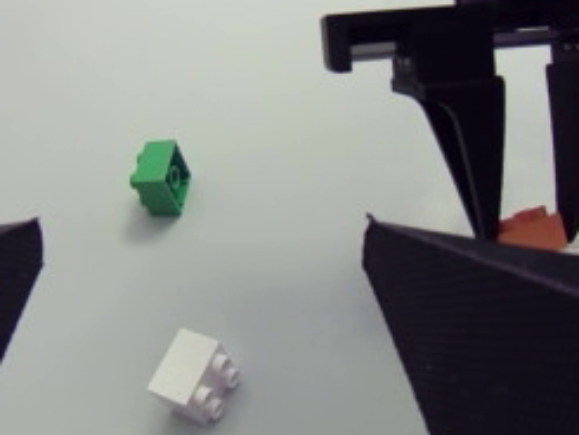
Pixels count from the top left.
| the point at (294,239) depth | 282 millimetres |
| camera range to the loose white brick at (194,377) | 211 millimetres |
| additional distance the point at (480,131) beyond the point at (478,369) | 102 millimetres |
